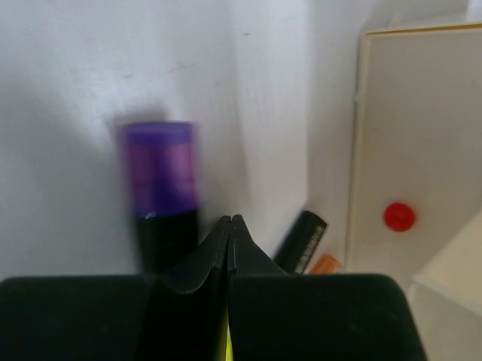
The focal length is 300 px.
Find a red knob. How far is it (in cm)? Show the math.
Position in the image: (399, 216)
Edges: (393, 230), (405, 205)
Size in the image = sqrt((405 - 393)**2 + (230 - 205)**2) = 28 px
Physical size ~ 1.9 cm
Distance = focal length * physical size / size in the image = 300 * 1.9 / 28 = 20.4 cm
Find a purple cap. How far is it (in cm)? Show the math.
Position in the image: (160, 158)
Edges: (156, 122), (161, 215)
Size in the image = sqrt((161 - 156)**2 + (215 - 122)**2) = 93 px
Physical size ~ 3.4 cm
Distance = focal length * physical size / size in the image = 300 * 3.4 / 93 = 11.0 cm
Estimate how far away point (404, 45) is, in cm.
15.6
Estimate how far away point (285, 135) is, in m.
0.159
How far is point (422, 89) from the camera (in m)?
0.157
